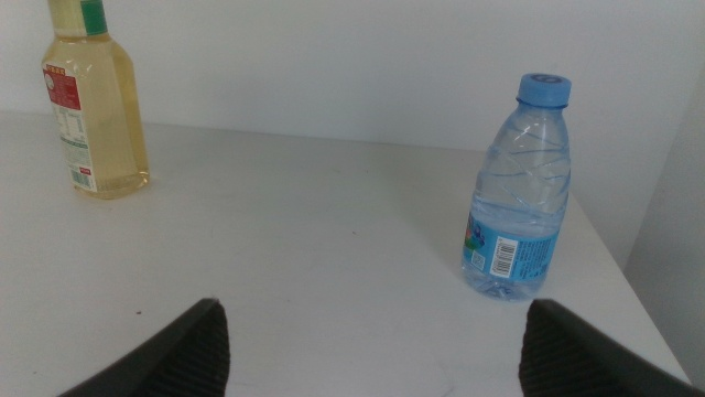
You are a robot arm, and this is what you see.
Where do I need to move, side to side and up and down, to be pointing at the bottle seen at (86, 64)?
A. right 22.7 cm, then up 3.1 cm
B. left 22.7 cm, then down 3.1 cm
C. left 22.7 cm, then up 3.1 cm
D. right 22.7 cm, then down 3.1 cm
Answer:
C
From the fingertips, how far forward (along the gripper axis) is the bottle seen at (86, 64)?
A. 50.6 cm
B. 32.3 cm
Answer:
B
gripper has to go left to reach the blue cap?
A. Yes
B. No
Answer:
B
how far in front of the tool tip is the blue cap, along the approach
A. 11.1 cm
B. 22.0 cm
Answer:
B
Vertical offset of the blue cap w.r.t. gripper axis, gripper frame.
A. up 2.6 cm
B. down 2.6 cm
Answer:
A
